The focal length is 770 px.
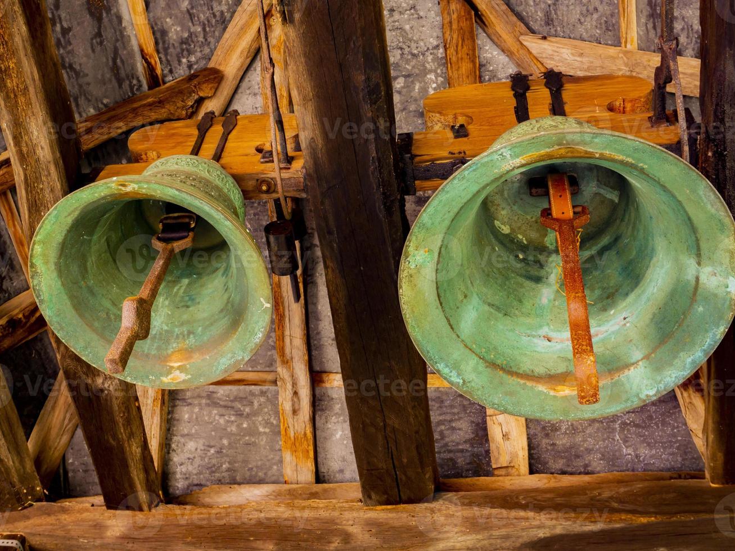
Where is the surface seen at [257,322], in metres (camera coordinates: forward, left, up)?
(1.92, 0.27, -0.12)

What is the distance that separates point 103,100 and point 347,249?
171 centimetres

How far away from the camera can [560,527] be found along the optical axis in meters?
2.69

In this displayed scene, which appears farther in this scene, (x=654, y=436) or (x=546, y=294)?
(x=654, y=436)

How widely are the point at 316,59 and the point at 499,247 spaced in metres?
0.70

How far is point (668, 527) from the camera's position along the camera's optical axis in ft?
8.71

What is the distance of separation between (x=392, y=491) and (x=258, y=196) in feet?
3.81

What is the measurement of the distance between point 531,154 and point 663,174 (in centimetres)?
26

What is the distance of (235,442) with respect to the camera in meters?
3.81

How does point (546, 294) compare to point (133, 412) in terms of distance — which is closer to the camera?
point (546, 294)

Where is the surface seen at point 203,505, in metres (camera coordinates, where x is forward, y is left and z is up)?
(3.39, 0.72, -1.01)

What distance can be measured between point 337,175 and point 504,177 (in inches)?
29.4

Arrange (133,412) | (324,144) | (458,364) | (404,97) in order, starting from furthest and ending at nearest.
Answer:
(404,97) > (133,412) > (324,144) > (458,364)

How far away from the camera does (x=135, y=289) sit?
216 cm

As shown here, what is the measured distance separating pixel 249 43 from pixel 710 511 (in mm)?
2610

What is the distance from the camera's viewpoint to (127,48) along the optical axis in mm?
3455

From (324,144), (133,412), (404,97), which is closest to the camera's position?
(324,144)

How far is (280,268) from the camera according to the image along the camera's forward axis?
220 centimetres

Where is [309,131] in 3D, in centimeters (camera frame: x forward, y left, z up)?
(214, 16, 40)

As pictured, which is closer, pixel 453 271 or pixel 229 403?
pixel 453 271

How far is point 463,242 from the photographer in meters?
1.91

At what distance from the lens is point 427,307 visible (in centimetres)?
176

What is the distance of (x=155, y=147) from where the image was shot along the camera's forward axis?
2574 millimetres
